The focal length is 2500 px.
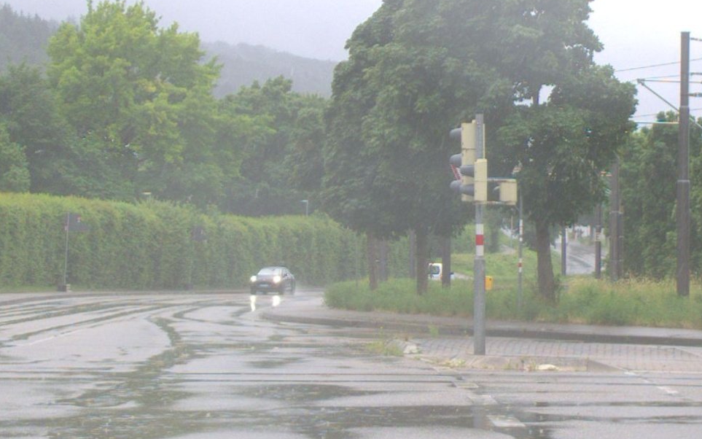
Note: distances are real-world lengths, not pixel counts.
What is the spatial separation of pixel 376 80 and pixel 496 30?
1140 centimetres

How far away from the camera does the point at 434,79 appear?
5306 cm

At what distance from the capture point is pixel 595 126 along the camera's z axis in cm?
5193

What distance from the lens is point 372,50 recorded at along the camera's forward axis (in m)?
64.6

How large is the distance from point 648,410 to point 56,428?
5.62 m

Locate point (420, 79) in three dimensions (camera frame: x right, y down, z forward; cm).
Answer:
(148, -293, 5287)

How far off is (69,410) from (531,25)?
102 feet

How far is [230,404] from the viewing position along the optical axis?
23667mm

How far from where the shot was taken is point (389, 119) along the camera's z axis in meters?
54.4

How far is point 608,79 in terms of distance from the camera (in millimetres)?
53414

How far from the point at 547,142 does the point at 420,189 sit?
38.0ft

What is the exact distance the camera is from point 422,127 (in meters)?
53.0

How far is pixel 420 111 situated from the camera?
5305 centimetres

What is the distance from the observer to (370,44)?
6563 cm

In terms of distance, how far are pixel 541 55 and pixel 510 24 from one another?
1.06m

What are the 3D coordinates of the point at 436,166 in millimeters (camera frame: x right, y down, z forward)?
(1847, -1135, 54270)

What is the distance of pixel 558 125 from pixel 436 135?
8.83 feet

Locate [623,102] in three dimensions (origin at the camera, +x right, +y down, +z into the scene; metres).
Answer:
(5.86, -2.50, 53.83)
